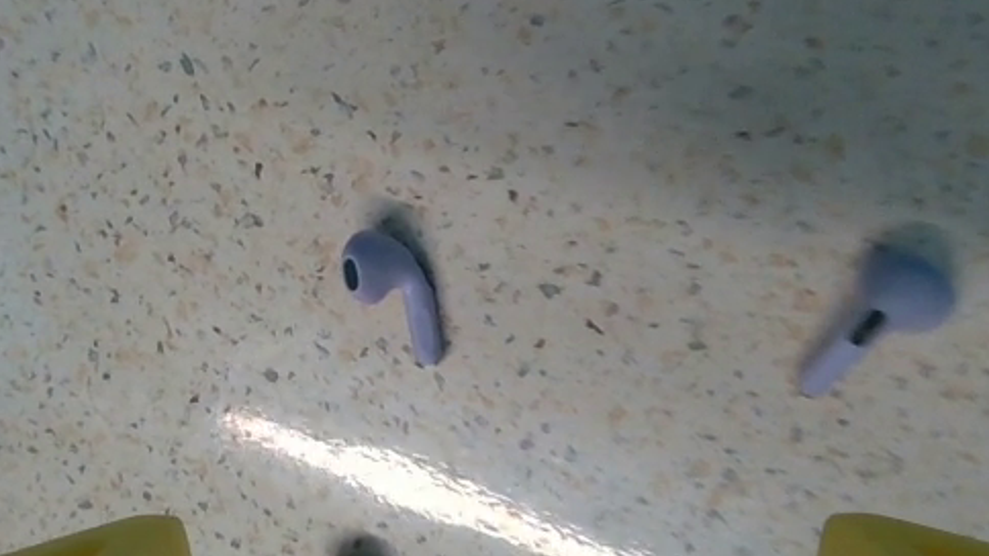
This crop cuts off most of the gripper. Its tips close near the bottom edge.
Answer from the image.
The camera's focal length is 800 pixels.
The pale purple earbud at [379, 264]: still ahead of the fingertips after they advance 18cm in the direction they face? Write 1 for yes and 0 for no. 0
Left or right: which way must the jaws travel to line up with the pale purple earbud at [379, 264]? left
